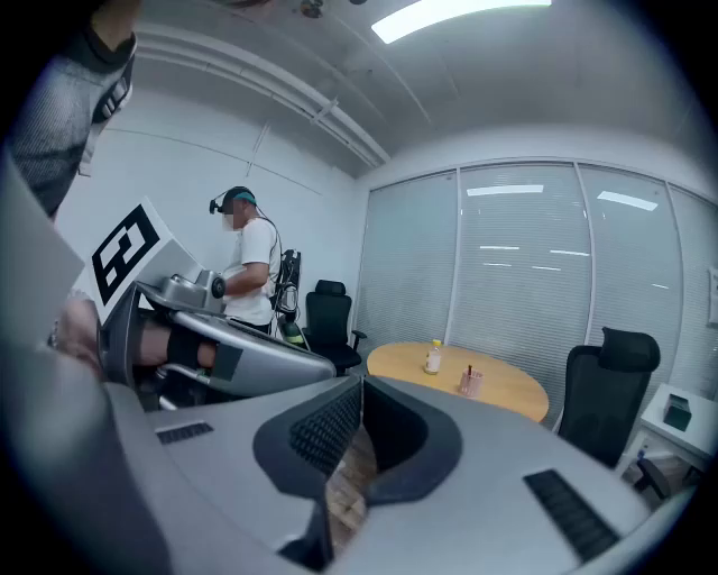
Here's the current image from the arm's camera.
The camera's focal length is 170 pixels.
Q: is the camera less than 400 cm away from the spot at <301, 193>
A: yes
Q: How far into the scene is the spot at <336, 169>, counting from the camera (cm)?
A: 181.8 cm
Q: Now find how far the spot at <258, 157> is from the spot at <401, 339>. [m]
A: 2.231 m
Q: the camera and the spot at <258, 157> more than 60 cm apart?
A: yes
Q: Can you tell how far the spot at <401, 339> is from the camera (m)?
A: 1.599 m
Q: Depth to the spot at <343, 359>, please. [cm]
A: 151.2 cm
